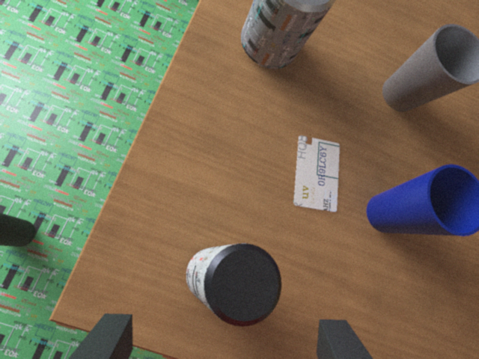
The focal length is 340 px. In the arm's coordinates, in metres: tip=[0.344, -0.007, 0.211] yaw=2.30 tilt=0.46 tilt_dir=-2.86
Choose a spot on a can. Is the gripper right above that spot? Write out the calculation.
Can: at (236, 283)
Spot straight below the gripper: (178, 284)
Offset right in the image ≈ 0.026 m
Offset up in the image ≈ 0.011 m
Image right, in the arm's axes = (cos(yaw), sin(yaw)) = (cos(2.30), sin(2.30)) = (-0.666, 0.746)
Image up, in the arm's axes = (-sin(yaw), cos(yaw)) = (-0.746, -0.666)
Move = offset right × image right + offset up × image up = 0.026 × (-0.666, 0.746) + 0.011 × (-0.746, -0.666) = (-0.026, 0.012) m
New position = tip + move = (0.344, -0.007) + (-0.026, 0.012) = (0.318, 0.005) m
Distance to move = √((-0.026)² + 0.012²) = 0.029 m
Lined up (within 0.02 m)? 0.029 ≥ 0.02, so no
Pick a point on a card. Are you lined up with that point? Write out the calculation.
Card: at (316, 174)
Spot straight below the gripper: (178, 284)
Offset right in the image ≈ 0.152 m
Offset up in the image ≈ 0.127 m
Image right, in the arm's axes = (cos(yaw), sin(yaw)) = (cos(2.30), sin(2.30)) = (-0.666, 0.746)
Image up, in the arm's axes = (-sin(yaw), cos(yaw)) = (-0.746, -0.666)
Move = offset right × image right + offset up × image up = 0.152 × (-0.666, 0.746) + 0.127 × (-0.746, -0.666) = (-0.196, 0.029) m
New position = tip + move = (0.344, -0.007) + (-0.196, 0.029) = (0.148, 0.022) m
Distance to move = √((-0.196)² + 0.029²) = 0.198 m
Lined up (within 0.02 m)? 0.198 ≥ 0.02, so no
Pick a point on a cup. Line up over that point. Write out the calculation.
Cup: at (417, 209)
Spot straight below the gripper: (178, 284)
Offset right in the image ≈ 0.210 m
Offset up in the image ≈ 0.076 m
Image right, in the arm's axes = (cos(yaw), sin(yaw)) = (cos(2.30), sin(2.30)) = (-0.666, 0.746)
Image up, in the arm's axes = (-sin(yaw), cos(yaw)) = (-0.746, -0.666)
Move = offset right × image right + offset up × image up = 0.210 × (-0.666, 0.746) + 0.076 × (-0.746, -0.666) = (-0.197, 0.106) m
New position = tip + move = (0.344, -0.007) + (-0.197, 0.106) = (0.147, 0.099) m
Distance to move = √((-0.197)² + 0.106²) = 0.224 m
Lined up before moving (within 0.02 m)? 0.224 ≥ 0.02, so no
